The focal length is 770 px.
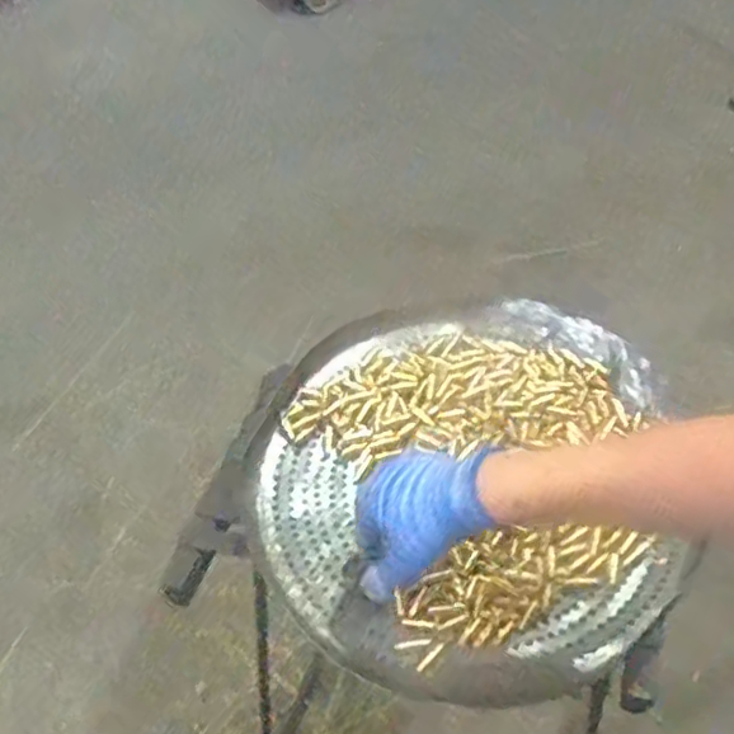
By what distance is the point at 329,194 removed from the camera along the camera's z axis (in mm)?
751

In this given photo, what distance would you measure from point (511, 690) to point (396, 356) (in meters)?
0.332

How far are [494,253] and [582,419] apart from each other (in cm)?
18.3

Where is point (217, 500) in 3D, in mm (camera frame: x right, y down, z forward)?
(-133, 119, 684)

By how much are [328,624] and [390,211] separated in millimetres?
386

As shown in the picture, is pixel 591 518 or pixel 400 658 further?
pixel 400 658

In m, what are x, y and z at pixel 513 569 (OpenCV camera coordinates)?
(0.117, 0.161, 0.612)

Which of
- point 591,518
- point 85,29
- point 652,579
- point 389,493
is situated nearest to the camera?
point 591,518

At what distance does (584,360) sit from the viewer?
2.443 feet

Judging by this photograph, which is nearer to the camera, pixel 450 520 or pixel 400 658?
pixel 450 520

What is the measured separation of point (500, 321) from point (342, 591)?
32.0cm

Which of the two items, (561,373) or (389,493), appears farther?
(561,373)

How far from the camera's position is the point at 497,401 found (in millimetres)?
700

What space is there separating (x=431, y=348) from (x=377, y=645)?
1.001 feet

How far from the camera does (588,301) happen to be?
748 millimetres

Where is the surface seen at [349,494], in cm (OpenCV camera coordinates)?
(-1.5, 11.3, 68.0)

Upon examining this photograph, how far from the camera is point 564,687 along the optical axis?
1.836 feet

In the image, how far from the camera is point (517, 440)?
2.221ft

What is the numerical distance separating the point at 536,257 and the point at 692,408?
0.652 feet

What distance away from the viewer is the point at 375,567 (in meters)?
0.554

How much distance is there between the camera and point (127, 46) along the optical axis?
26.49 inches

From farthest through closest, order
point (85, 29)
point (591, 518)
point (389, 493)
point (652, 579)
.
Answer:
1. point (85, 29)
2. point (652, 579)
3. point (389, 493)
4. point (591, 518)

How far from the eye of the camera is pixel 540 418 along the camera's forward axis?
2.243 feet
